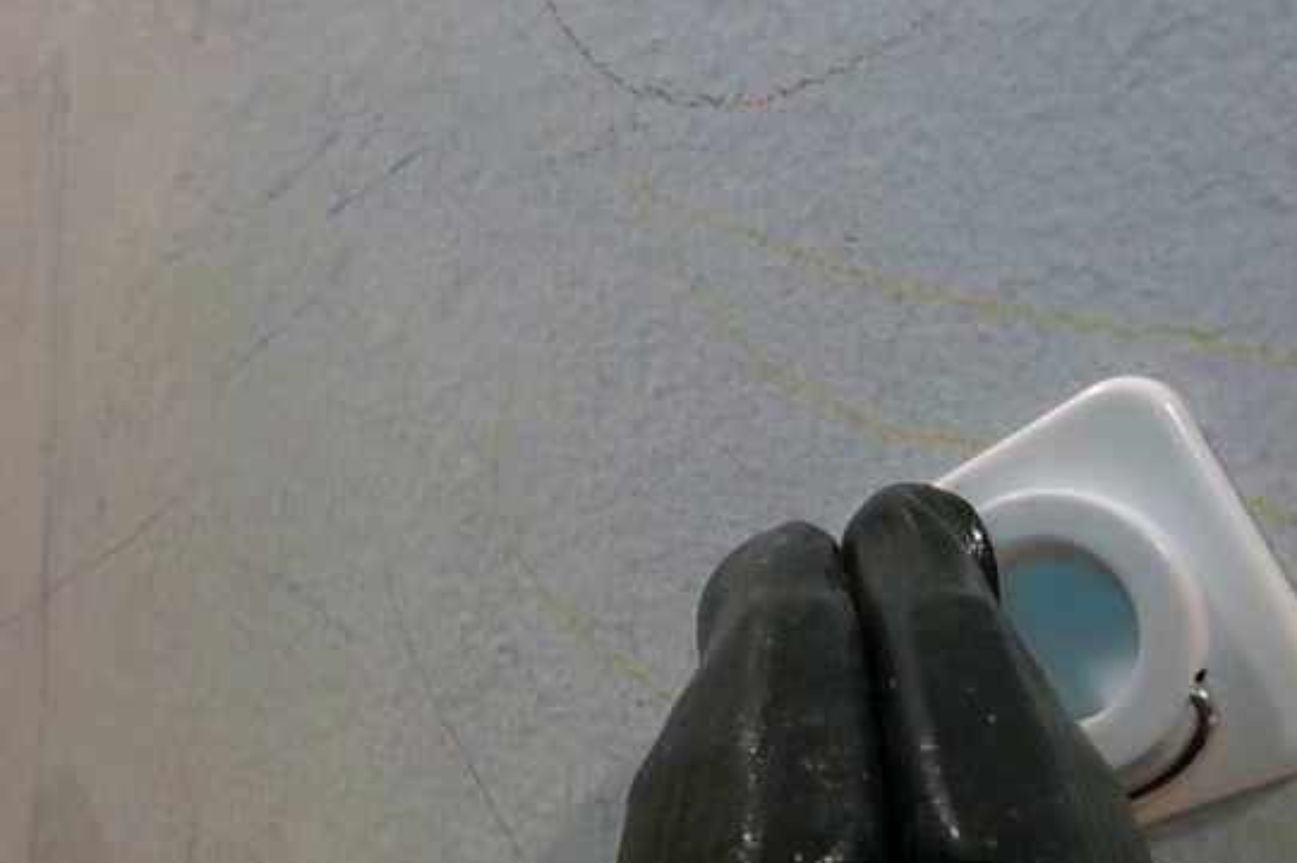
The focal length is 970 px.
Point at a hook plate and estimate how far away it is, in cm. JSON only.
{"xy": [1147, 610], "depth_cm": 9.0}
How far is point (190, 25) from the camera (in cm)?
21.2
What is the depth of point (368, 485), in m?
0.17
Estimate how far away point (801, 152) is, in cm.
12.2
